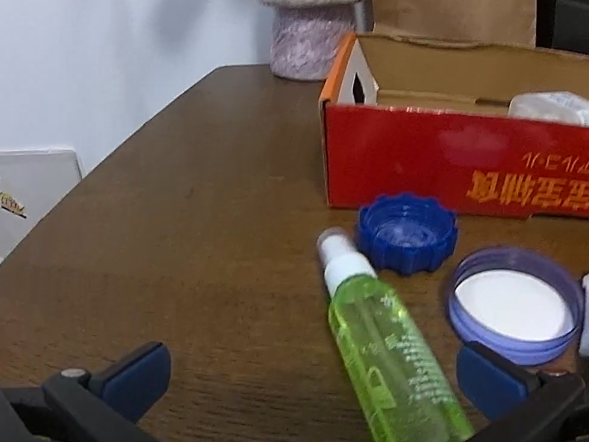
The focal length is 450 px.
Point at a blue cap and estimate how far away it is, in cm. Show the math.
Position in the image: (407, 232)
Opposite edges: (356, 234), (458, 234)
Size in the image = 458 - 356 = 102 px
Actual size ≈ 5.4 cm
Distance from the camera = focal length * actual size / size in the image = 450 * 5.4 / 102 = 23.8 cm
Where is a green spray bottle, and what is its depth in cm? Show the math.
Position in the image: (388, 350)
Opposite edges: (345, 369), (420, 330)
Size in the image = sqrt((420 - 345)^2 + (369 - 330)^2) = 85 px
Actual size ≈ 3.1 cm
Distance from the camera = focal length * actual size / size in the image = 450 * 3.1 / 85 = 16.4 cm
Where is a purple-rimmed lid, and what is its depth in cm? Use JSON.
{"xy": [512, 303], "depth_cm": 20.6}
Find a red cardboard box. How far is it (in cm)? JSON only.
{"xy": [528, 170], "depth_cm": 24.5}
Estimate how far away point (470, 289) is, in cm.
21.7
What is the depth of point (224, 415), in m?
0.168
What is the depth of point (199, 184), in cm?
32.3
